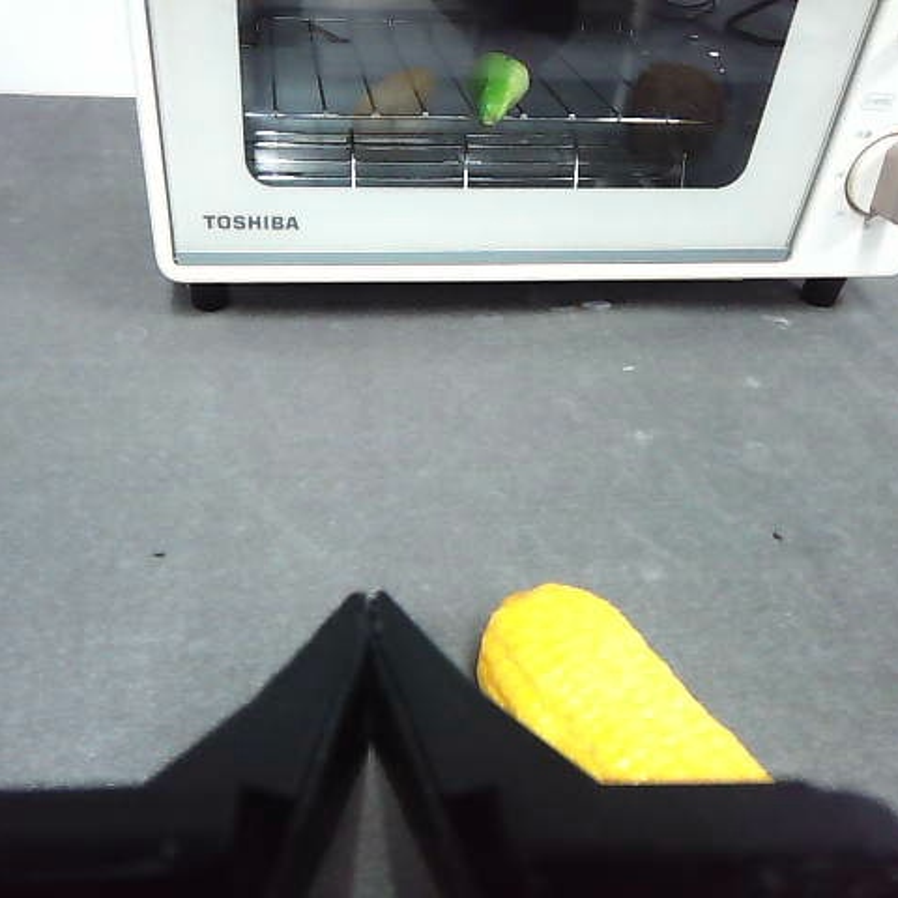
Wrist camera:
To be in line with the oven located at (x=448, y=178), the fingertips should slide 3.5 cm to the right.
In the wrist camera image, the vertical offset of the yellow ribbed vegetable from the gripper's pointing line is 5.0 cm down.
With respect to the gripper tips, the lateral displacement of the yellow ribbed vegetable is 4.7 cm to the right.
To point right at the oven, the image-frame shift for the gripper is up.
